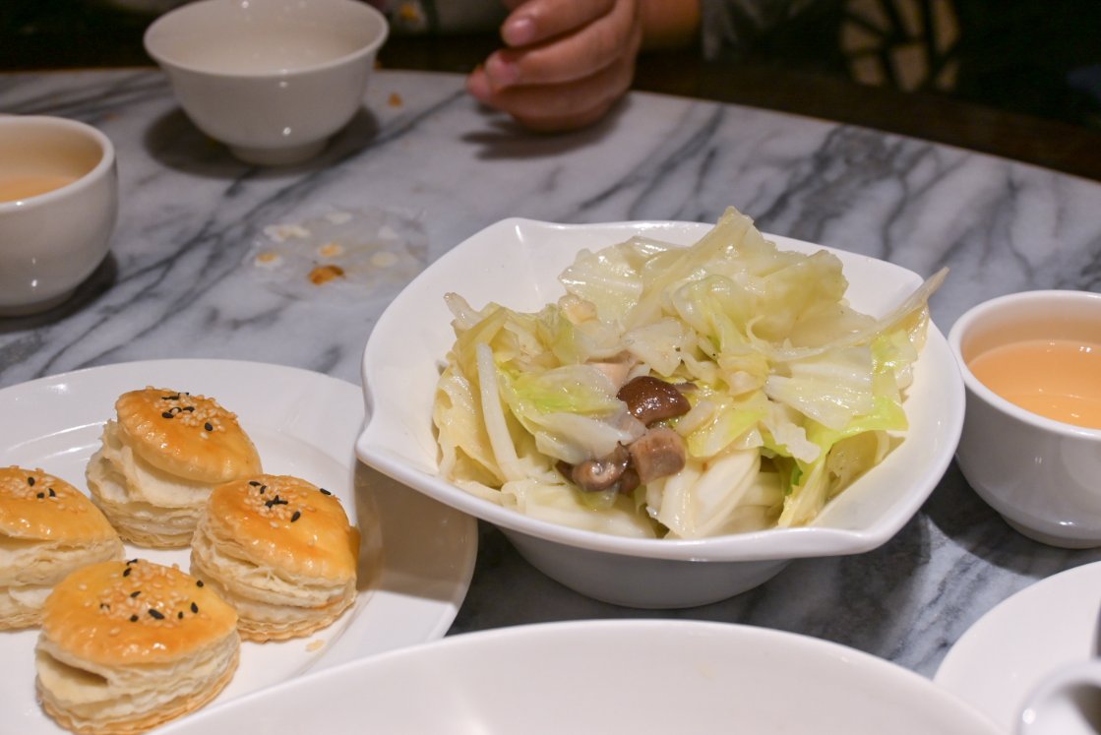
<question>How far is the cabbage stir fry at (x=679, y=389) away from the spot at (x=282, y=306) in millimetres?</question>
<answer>Approx. 280 millimeters.</answer>
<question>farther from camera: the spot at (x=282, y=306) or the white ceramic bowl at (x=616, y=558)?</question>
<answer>The spot at (x=282, y=306).</answer>
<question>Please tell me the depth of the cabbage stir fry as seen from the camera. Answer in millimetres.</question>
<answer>Approx. 542 millimeters.</answer>
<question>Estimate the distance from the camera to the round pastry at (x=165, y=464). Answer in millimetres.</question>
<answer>Approx. 565 millimeters.</answer>
